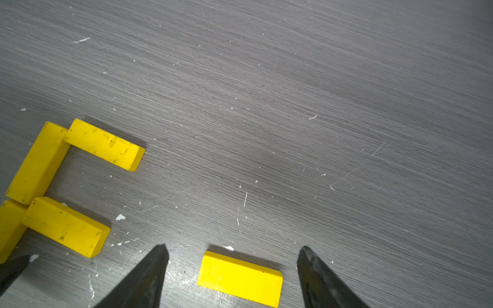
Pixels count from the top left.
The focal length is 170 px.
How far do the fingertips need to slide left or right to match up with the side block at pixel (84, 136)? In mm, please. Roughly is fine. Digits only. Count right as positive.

-193

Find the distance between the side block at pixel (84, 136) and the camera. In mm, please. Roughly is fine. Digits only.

213

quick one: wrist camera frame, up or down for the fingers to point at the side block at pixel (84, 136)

up

